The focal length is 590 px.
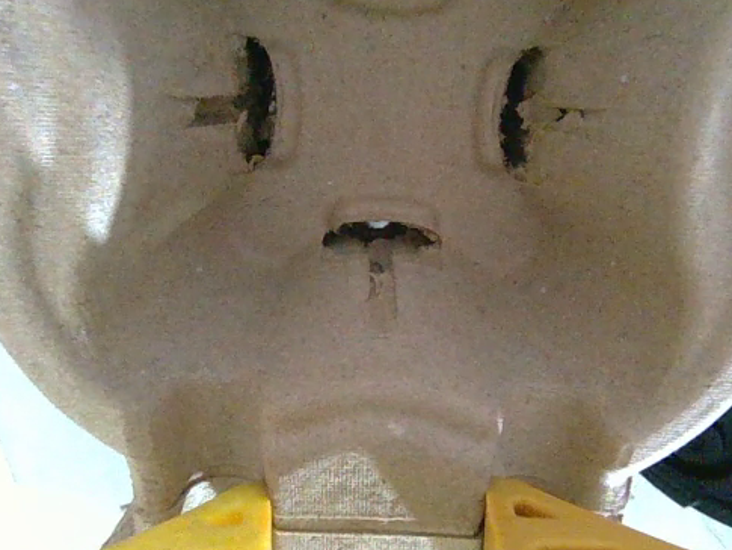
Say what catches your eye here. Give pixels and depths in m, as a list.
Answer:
- cup carrier (376,159): 0.110 m

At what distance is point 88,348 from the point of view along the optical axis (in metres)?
0.08

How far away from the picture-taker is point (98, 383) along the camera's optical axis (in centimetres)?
8.1

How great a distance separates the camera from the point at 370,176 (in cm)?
11.0

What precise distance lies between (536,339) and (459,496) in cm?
2.7

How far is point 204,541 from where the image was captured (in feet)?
0.23

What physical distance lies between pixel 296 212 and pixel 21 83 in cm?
5.1

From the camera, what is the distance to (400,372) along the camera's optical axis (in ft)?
0.28

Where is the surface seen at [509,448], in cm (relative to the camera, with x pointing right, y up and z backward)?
(2.1, -2.6, -8.7)

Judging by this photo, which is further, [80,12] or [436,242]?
[436,242]

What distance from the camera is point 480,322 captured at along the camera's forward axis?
3.77 inches

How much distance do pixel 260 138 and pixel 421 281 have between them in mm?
39

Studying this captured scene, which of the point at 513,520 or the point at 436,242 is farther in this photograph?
the point at 436,242

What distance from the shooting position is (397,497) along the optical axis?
82 mm

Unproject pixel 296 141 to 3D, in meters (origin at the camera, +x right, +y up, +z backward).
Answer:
(-0.012, 0.024, -0.108)

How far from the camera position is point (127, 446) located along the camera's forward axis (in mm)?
83

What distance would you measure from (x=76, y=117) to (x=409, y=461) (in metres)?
0.06

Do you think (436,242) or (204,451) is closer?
(204,451)
